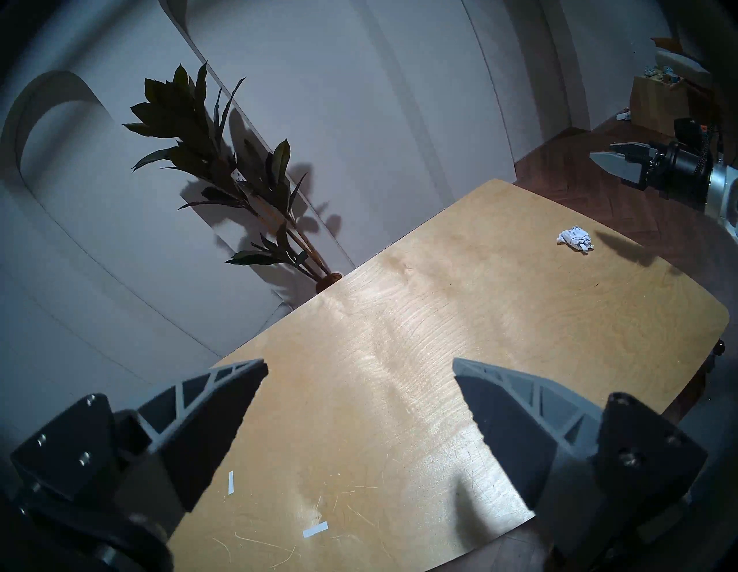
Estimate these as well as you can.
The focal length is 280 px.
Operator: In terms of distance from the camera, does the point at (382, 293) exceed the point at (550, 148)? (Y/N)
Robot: N.
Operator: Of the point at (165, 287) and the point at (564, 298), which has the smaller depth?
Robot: The point at (564, 298).
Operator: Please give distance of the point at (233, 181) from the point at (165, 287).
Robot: 1.02 meters.
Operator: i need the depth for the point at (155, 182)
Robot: 1.39 meters.
